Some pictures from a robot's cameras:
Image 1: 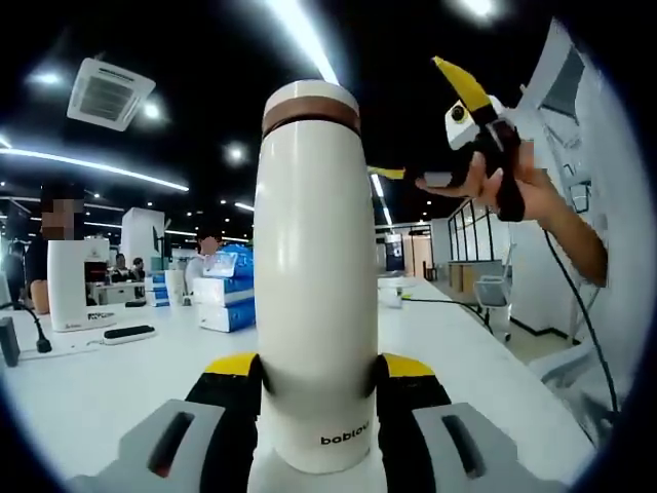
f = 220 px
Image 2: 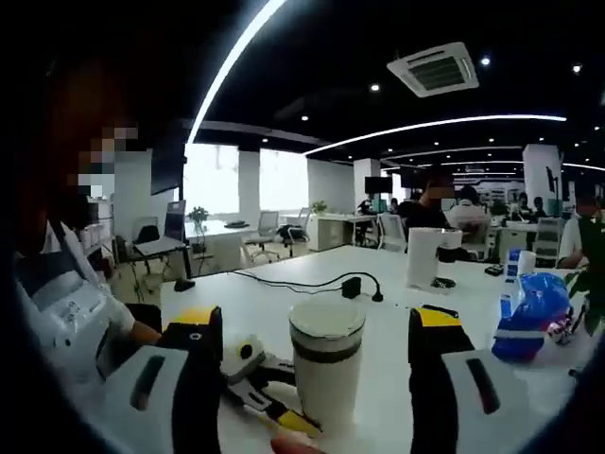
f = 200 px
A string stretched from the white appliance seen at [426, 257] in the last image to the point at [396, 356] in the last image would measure 0.40 m.
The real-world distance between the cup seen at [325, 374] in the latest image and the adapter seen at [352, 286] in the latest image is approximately 0.51 m.
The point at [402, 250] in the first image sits 5.72 m from the camera.
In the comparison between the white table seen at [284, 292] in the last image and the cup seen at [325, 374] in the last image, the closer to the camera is the cup.
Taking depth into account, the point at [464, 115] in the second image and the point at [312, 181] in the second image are 4.77 m apart.
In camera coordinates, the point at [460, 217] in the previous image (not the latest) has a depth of 5.38 m.
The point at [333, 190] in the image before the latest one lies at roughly 0.09 m from the camera.
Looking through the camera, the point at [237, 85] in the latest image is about 2.57 m away.
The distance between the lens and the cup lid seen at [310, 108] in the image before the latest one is 0.09 m.
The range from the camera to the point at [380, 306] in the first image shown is 0.59 m.
